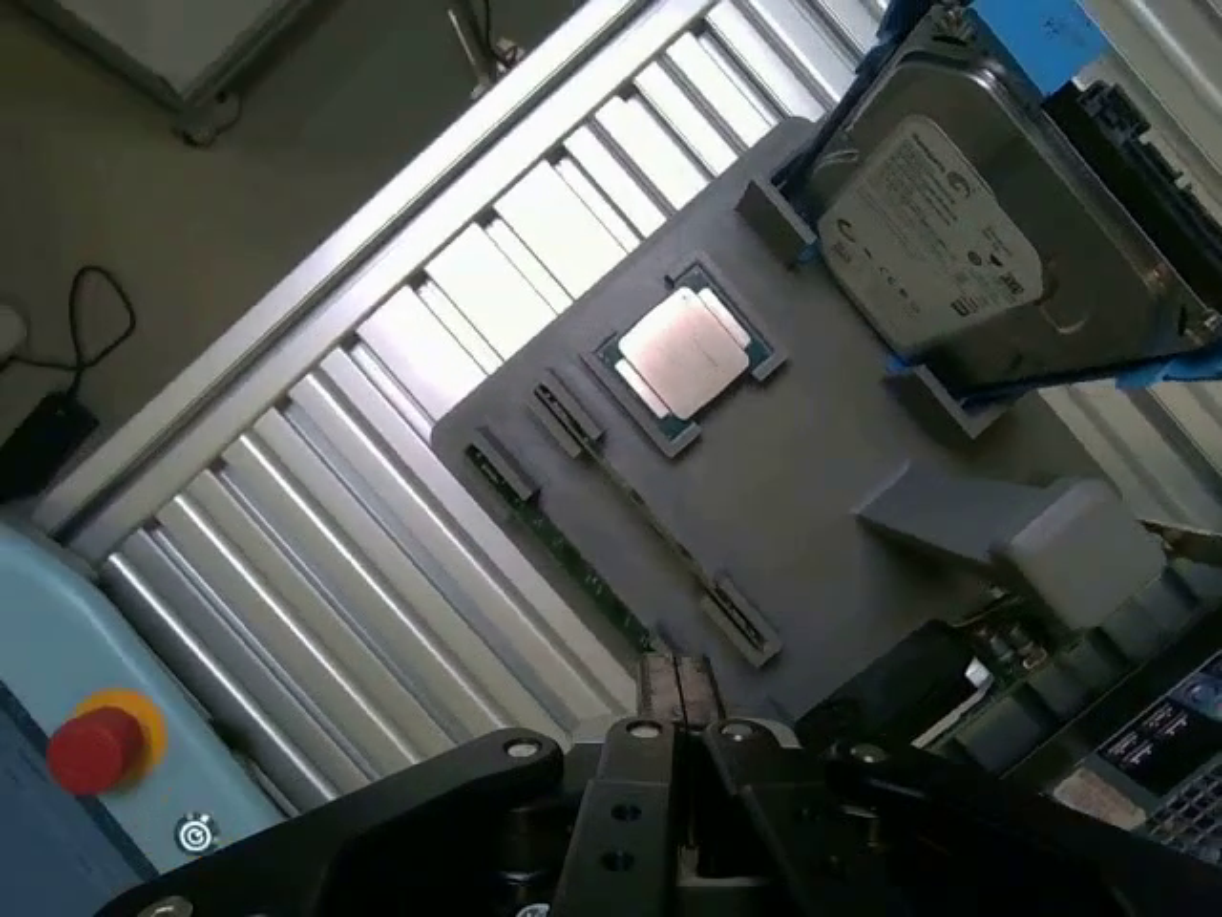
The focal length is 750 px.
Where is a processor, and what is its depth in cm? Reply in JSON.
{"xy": [676, 356], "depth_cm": 29.9}
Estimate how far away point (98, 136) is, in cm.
117.6
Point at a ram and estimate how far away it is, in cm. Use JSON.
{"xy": [590, 574], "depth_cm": 31.2}
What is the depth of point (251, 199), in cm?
117.5
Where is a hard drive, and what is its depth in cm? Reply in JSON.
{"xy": [955, 211], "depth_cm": 20.6}
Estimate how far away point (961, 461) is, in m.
0.312
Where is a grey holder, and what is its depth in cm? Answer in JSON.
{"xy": [800, 514], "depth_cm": 31.4}
